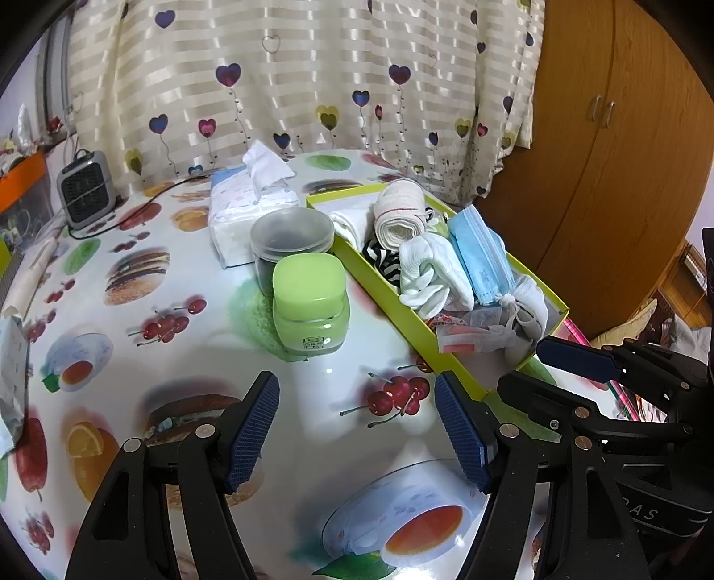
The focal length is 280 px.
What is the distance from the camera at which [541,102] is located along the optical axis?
0.590 m

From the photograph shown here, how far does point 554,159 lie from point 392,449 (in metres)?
1.002

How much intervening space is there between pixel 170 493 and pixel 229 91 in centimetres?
74.4

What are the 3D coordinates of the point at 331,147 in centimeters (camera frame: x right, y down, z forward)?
(-6.8, -43.0, 67.2)

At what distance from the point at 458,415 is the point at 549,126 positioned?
1.035 m

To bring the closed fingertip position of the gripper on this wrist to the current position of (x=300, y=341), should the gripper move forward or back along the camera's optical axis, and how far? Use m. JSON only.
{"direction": "forward", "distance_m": 0.051}

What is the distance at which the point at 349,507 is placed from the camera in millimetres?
130

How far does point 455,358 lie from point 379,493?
0.101 metres

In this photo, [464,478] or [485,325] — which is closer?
[464,478]

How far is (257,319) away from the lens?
0.728ft

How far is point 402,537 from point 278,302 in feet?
0.542

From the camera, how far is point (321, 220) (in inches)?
8.83

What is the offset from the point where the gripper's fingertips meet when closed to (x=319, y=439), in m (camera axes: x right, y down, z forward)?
(-0.024, 0.053, 0.031)

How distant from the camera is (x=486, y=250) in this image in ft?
0.657

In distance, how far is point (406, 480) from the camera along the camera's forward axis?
144mm

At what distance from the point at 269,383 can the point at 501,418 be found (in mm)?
170

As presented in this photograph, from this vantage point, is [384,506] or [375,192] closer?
[384,506]

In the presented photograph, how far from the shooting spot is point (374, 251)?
245 mm

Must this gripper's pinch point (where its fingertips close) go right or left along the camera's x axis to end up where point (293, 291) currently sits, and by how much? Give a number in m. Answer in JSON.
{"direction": "left", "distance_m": 0.038}

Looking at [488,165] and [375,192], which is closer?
[375,192]

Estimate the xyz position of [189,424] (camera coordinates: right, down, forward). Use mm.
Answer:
(-116, 85, 152)

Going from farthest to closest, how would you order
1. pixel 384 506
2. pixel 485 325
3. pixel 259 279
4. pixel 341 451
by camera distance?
pixel 259 279 > pixel 485 325 > pixel 341 451 > pixel 384 506

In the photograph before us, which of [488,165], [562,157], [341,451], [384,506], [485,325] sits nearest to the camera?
[384,506]

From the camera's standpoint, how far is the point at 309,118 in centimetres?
58.9

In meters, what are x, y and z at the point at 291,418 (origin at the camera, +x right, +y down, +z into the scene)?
(-0.043, 0.077, 0.169)

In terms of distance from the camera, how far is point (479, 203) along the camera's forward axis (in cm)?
102.2

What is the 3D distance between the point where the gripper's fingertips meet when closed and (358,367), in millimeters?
72
